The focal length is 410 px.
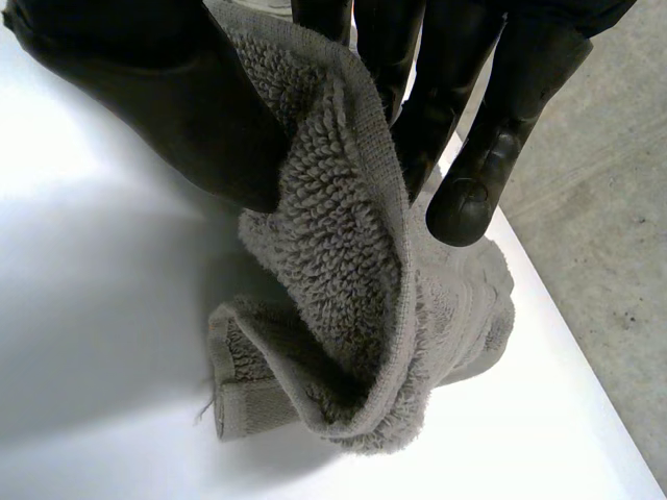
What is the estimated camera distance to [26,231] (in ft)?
0.505

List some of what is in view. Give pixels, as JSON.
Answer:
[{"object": "towel", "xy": [344, 302]}]

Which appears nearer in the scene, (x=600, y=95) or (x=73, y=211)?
(x=73, y=211)

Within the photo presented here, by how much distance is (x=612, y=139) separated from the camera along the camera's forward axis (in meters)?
0.584

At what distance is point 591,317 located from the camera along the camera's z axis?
588 millimetres

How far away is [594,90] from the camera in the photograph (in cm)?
60.1

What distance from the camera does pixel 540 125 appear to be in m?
0.647

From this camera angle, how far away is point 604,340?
57.6cm

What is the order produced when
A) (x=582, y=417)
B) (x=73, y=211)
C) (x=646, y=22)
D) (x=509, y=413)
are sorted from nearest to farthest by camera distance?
(x=73, y=211), (x=509, y=413), (x=582, y=417), (x=646, y=22)

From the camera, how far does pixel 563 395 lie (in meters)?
0.465

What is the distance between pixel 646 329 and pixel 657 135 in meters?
0.263

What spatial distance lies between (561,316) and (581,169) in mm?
222

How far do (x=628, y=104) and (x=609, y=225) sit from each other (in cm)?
17.2

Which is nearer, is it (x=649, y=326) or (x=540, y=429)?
(x=540, y=429)

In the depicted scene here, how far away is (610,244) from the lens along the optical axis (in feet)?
1.900

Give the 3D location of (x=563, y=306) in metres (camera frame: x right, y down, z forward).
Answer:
(0.350, 0.090, 0.612)

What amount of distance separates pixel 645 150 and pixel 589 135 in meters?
0.074

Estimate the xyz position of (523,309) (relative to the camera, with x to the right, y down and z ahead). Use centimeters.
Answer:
(24.4, 8.0, 51.5)
